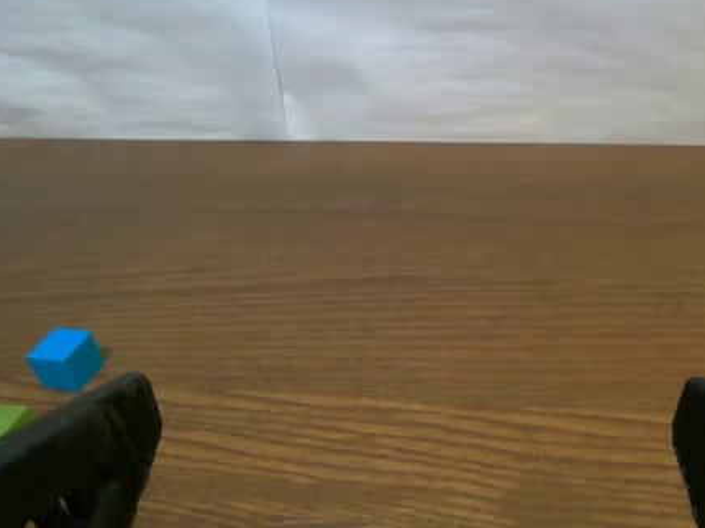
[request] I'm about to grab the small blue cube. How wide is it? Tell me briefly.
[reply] Close to 41 mm.
